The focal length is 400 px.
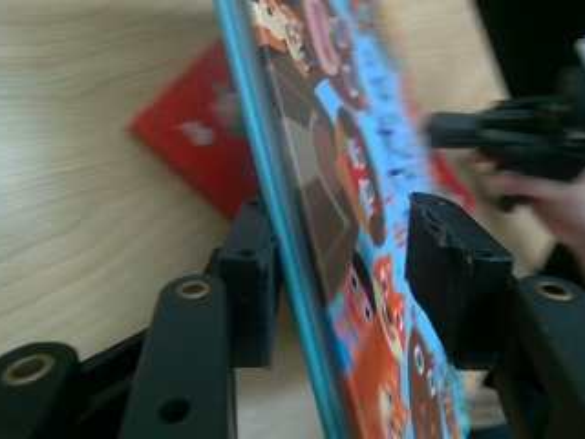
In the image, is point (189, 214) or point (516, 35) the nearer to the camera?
point (189, 214)

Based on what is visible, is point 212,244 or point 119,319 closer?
point 119,319

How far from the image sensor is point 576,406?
4.8 cm

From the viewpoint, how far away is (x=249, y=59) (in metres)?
0.092

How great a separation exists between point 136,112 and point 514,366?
0.187 meters

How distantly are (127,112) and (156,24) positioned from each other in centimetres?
5.4

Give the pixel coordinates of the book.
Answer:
(331, 165)

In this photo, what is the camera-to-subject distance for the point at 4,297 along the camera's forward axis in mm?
151

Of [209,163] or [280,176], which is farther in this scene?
[209,163]

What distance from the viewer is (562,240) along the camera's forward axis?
0.346 metres

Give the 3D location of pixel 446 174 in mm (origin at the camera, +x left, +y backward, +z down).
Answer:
(-143, -361, -41)

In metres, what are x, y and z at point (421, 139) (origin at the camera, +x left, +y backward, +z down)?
(-0.105, -0.318, -0.065)

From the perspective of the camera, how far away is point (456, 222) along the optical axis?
87mm

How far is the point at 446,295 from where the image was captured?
8.3cm

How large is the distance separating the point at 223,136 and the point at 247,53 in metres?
0.122

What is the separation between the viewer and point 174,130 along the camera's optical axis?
0.638 ft

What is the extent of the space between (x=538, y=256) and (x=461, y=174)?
18.0cm

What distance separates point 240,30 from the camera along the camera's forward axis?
0.091 meters
